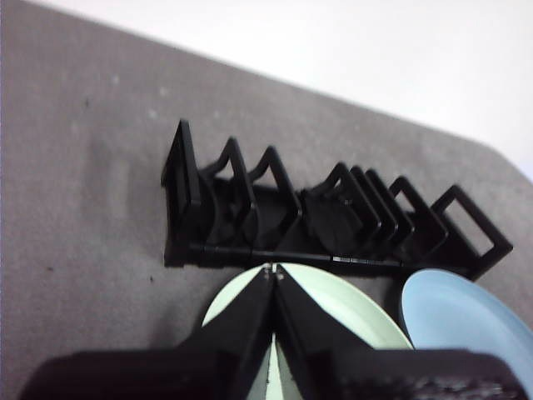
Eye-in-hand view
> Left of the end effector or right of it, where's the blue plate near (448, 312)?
right
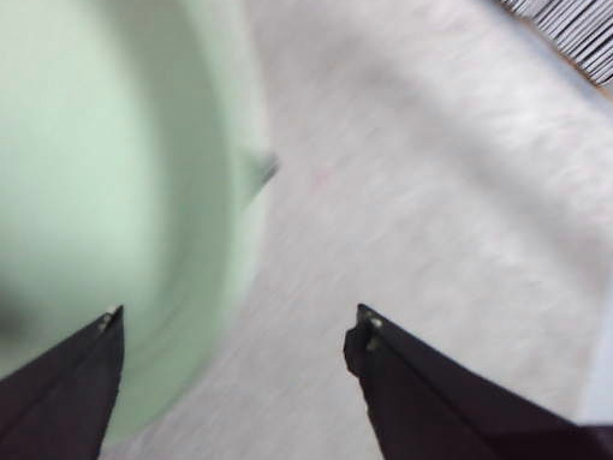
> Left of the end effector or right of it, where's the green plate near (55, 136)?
left
